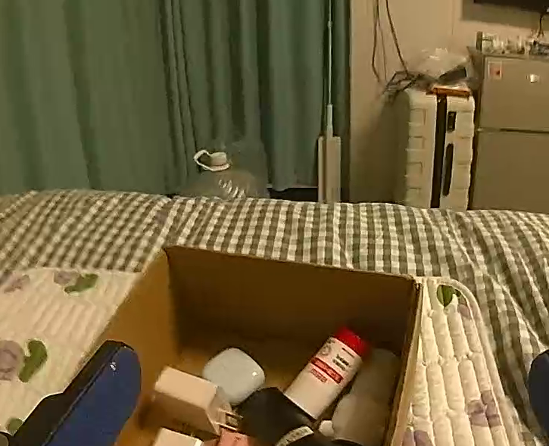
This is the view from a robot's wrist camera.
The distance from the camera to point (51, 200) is 27.9 inches.
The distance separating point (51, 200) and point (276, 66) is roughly 66.6 inches.
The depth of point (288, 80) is 88.3 inches.
